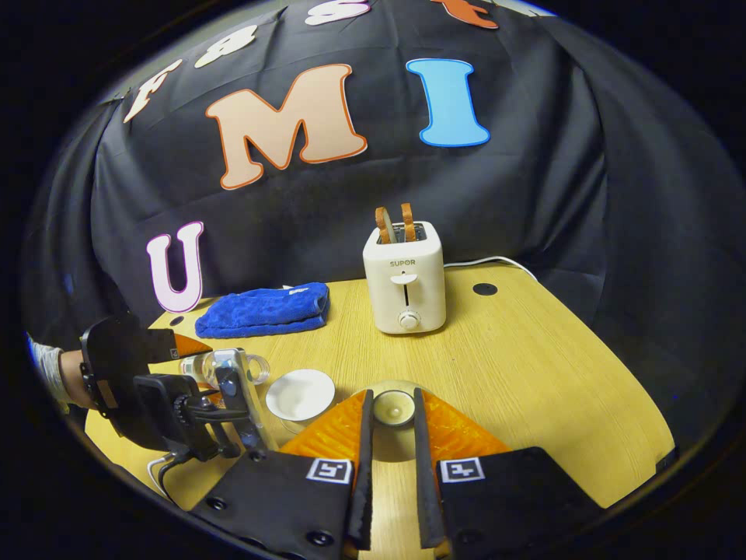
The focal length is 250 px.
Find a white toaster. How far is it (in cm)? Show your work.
Location: (406, 278)
Edge pixels: (367, 282), (443, 274)
Apparent size = sqrt((443 - 367)^2 + (282 - 274)^2) = 76 px
Actual size ≈ 11.7 cm
Distance = focal length * actual size / apparent size = 250 * 11.7 / 76 = 38.5 cm
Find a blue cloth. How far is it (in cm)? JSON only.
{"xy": [260, 312], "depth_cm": 51.6}
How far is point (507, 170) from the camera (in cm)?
48.8
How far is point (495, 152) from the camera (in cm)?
47.1
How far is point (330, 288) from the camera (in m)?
0.66
